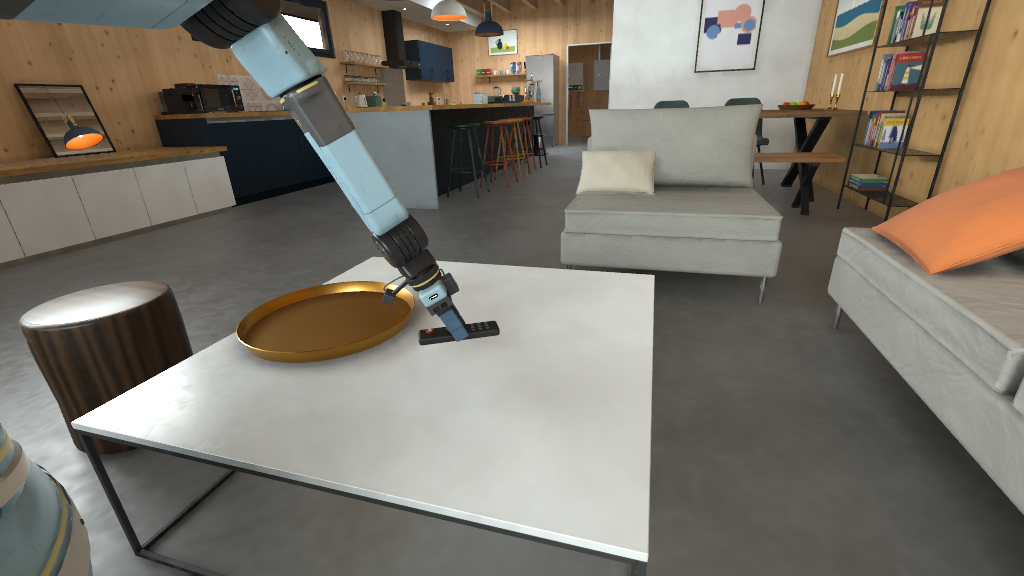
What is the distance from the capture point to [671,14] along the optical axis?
5.677 m

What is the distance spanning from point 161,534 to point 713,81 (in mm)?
6656

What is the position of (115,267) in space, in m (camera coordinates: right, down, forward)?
(-2.582, -0.133, 2.967)

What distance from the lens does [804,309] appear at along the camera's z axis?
2.042 meters

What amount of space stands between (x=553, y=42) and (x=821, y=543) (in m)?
10.704

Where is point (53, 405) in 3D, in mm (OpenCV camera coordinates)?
(-1556, 399, 1546)

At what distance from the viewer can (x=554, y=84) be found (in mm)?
9669

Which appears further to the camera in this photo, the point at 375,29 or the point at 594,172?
the point at 375,29

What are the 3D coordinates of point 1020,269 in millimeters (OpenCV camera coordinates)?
(1419, -52, 1272)

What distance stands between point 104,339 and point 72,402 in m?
0.215

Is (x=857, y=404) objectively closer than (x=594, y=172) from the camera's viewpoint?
Yes

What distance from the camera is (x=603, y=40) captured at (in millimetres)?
9626

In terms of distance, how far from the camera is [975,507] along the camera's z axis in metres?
1.046

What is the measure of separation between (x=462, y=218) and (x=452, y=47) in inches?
327.73

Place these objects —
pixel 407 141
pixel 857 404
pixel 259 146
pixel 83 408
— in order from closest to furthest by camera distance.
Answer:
pixel 83 408 < pixel 857 404 < pixel 407 141 < pixel 259 146

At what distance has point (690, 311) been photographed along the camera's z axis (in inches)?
81.19

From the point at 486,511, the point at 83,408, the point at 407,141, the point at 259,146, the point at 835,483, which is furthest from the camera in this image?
the point at 259,146

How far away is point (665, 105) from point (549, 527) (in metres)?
5.381

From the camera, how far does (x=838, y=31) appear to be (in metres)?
4.629

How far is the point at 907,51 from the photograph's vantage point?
330.7cm

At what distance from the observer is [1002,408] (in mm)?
921

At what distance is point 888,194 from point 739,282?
6.345 ft

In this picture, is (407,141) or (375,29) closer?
(407,141)
